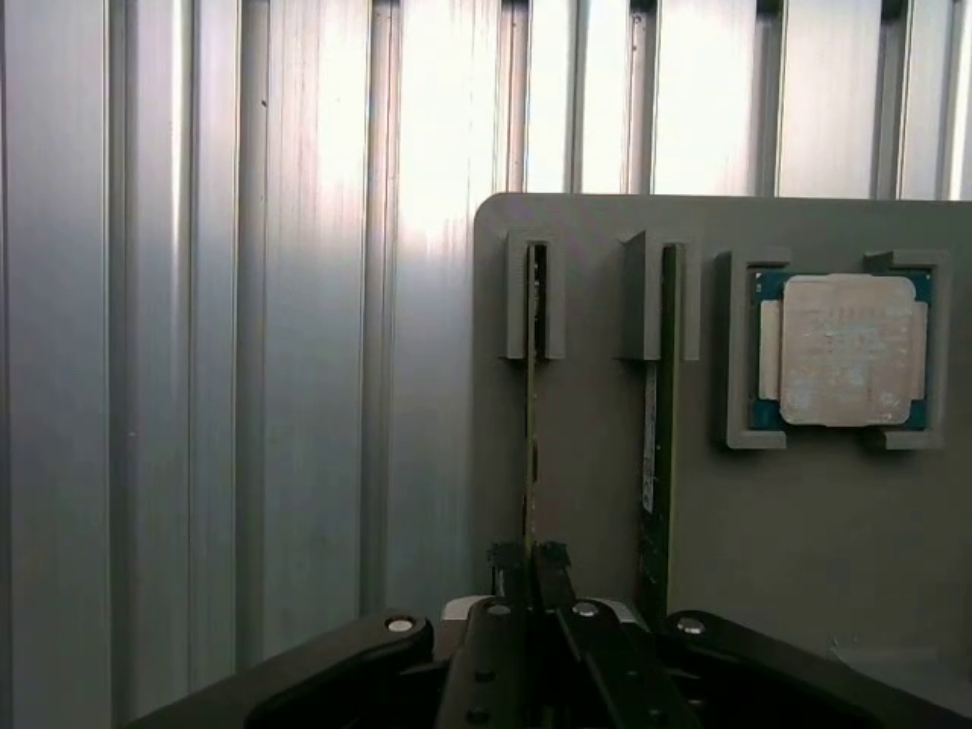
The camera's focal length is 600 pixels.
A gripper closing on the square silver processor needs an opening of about five centimetres.
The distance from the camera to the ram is seventeen centimetres.
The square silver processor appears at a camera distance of seventeen centimetres.
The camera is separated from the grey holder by eighteen centimetres.
